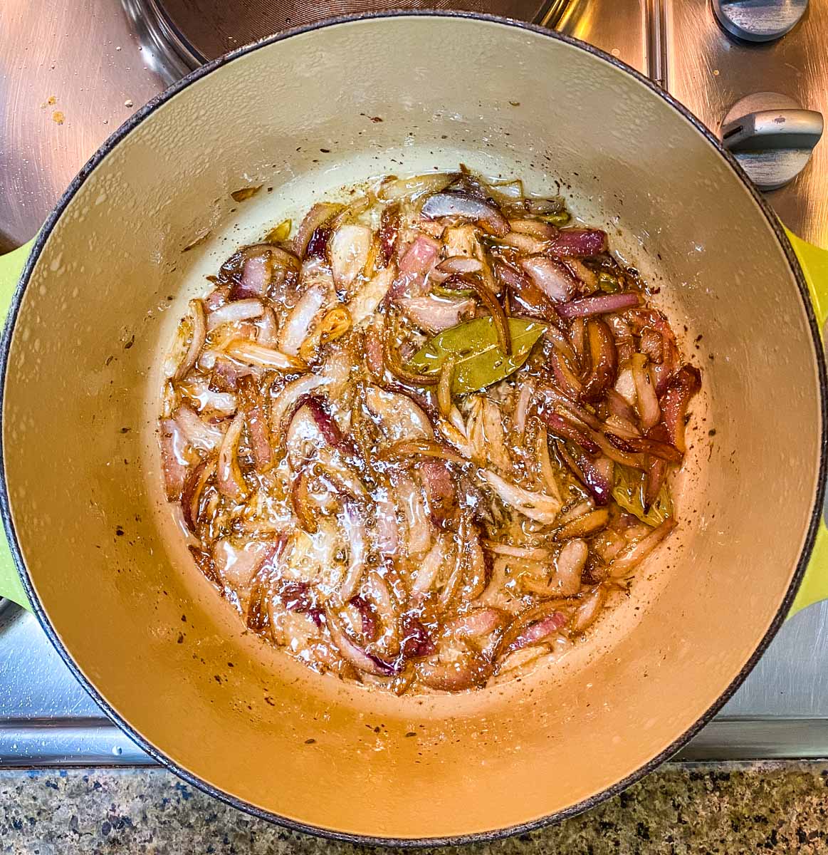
Input: What's the minimum gripper opening that fits around the stove knob at (x=771, y=137)?
Output: About 1.4 inches, judging by the image.
Input: To grasp the green bay leaf at (x=478, y=351), what opening width is needed?
Output: Around 1.1 inches across.
Input: Need the green bay leaf at (x=478, y=351)'s length.
Output: Roughly 2.2 inches.
Input: The caramelized onion at (x=466, y=210) — how long is it?
Output: close to 1.4 inches
Input: Width of the caramelized onion at (x=466, y=210) greater than 0.8 inches? (yes/no)
Output: No
Input: How much jaw opening does the browned onion at (x=679, y=402) require?
Output: My estimate is 0.4 inches.
Input: Could you estimate how far the caramelized onion at (x=466, y=210) is from the camera?
Output: Roughly 15.1 inches from the viewpoint.
